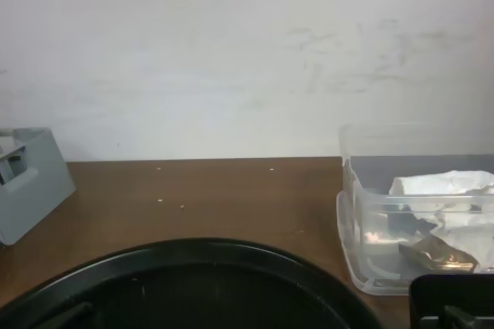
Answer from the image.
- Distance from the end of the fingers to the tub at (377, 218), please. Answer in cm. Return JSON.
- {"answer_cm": 21.5}
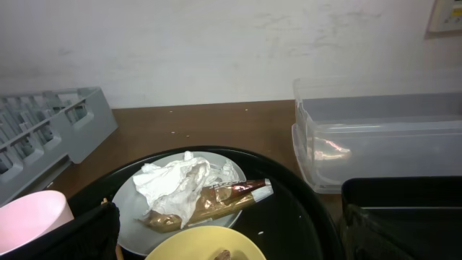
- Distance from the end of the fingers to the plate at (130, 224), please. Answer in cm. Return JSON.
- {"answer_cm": 25.6}
